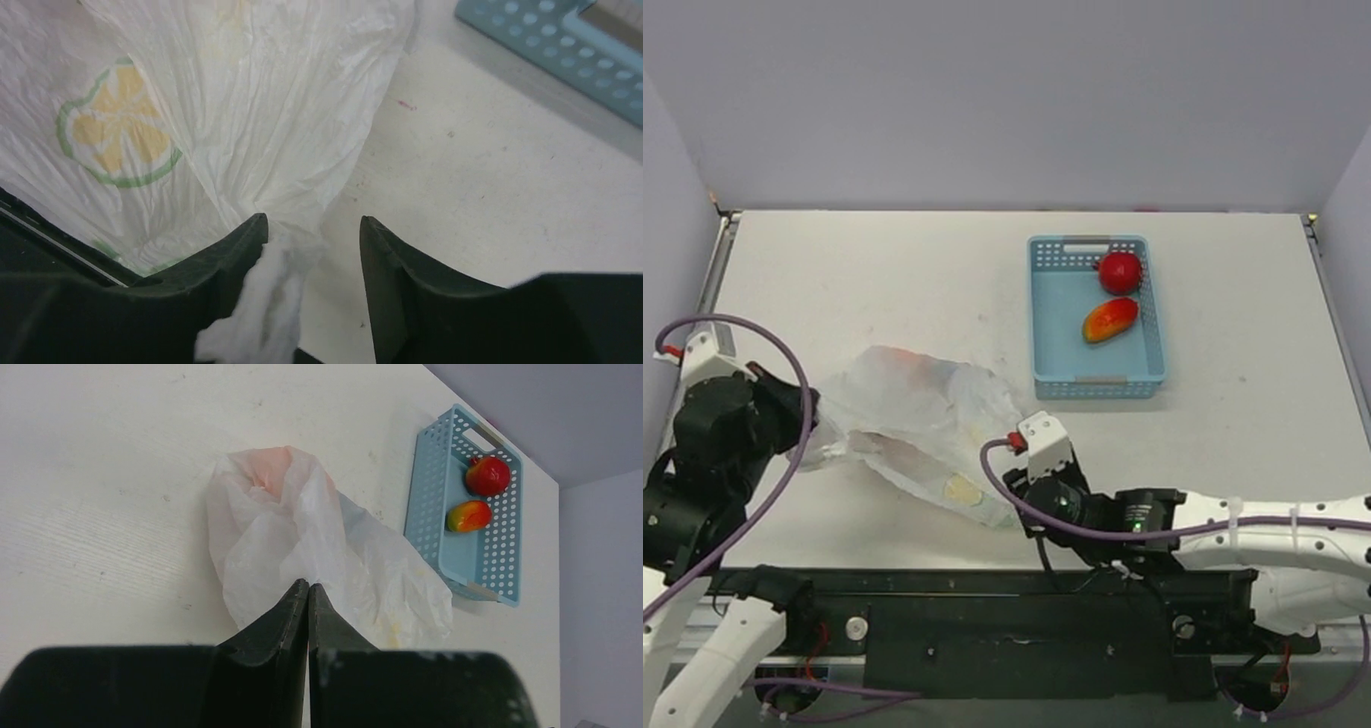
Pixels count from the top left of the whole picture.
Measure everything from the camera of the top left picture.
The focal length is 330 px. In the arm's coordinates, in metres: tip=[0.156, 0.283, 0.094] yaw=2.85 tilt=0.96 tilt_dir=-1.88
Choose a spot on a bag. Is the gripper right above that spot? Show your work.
Bag: at (265, 303)
Spot straight below the gripper: (311, 218)
Offset right in the picture ≈ -0.015 m
Offset up in the picture ≈ -0.023 m
Picture right, in the arm's axes = (cos(yaw), sin(yaw)) = (cos(2.85), sin(2.85)) = (-0.958, 0.287)
Picture up, in the arm's axes = (-sin(yaw), cos(yaw)) = (-0.287, -0.958)
Move = offset right · picture right + offset up · picture up = -0.015 · (-0.958, 0.287) + (-0.023) · (-0.287, -0.958) = (0.021, 0.018) m
Goal = tip + move = (0.156, 0.283) + (0.021, 0.018) = (0.177, 0.301) m
Length of the move = √(0.021² + 0.018²) = 0.028 m
Lined up (within 0.02 m)? 0.028 ≥ 0.02, so no
